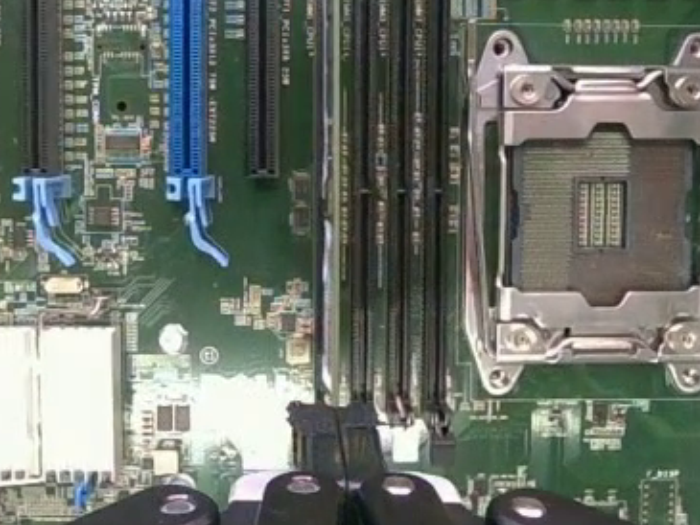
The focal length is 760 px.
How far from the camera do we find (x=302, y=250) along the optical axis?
21.4 centimetres

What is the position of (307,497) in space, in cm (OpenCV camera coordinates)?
(-0.6, 3.2, 10.8)

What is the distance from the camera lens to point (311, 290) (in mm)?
216

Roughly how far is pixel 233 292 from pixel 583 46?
0.397 feet

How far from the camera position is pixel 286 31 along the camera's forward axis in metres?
0.21

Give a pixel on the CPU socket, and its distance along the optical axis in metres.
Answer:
[597,213], 0.217 metres

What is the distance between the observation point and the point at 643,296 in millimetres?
217

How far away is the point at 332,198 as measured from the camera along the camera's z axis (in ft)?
0.69

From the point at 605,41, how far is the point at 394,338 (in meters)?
0.10

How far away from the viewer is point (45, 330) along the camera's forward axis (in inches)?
8.12

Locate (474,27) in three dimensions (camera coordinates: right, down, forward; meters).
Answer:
(0.033, -0.063, 0.199)

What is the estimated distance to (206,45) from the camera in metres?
0.20

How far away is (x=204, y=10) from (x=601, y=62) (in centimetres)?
11.2

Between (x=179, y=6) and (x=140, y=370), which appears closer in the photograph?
(x=179, y=6)

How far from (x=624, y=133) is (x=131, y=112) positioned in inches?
5.44

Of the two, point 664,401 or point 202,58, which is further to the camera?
point 664,401

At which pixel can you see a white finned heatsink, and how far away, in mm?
(37, 399), 206 mm

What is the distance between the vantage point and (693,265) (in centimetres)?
22.1
